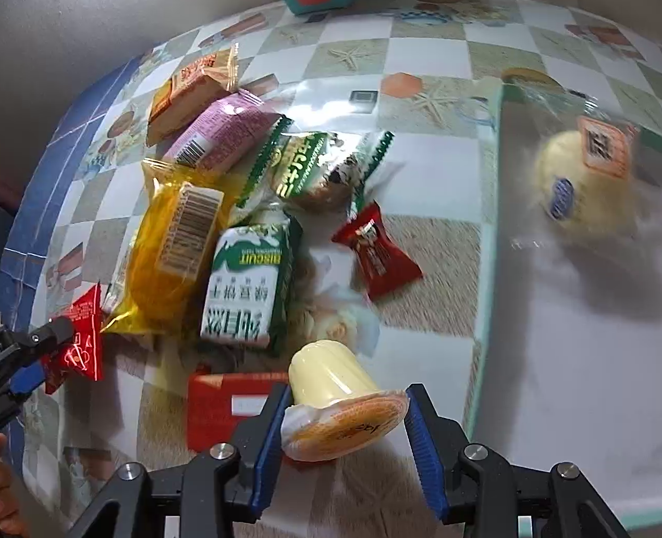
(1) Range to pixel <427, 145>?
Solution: Somewhere near 18.1 cm.
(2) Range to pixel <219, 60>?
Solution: Somewhere near 21.7 cm.
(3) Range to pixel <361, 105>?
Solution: Somewhere near 20.4 cm.
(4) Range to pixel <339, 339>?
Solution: Somewhere near 15.8 cm.
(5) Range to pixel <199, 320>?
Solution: Somewhere near 16.5 cm.
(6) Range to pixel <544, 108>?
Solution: Somewhere near 12.5 cm.
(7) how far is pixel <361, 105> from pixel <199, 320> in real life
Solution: About 17.5 cm apart.
